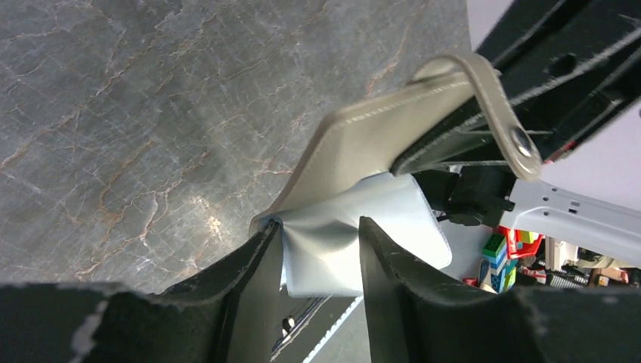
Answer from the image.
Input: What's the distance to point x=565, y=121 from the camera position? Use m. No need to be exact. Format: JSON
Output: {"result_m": 0.16}
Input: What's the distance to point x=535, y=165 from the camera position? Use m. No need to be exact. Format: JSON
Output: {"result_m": 0.09}
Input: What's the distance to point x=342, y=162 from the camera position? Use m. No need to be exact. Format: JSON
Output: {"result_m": 0.13}
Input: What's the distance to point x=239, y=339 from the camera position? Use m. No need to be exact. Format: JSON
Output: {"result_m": 0.07}
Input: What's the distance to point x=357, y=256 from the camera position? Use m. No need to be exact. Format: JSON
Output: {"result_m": 0.16}
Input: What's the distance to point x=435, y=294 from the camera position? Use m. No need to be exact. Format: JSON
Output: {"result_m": 0.07}
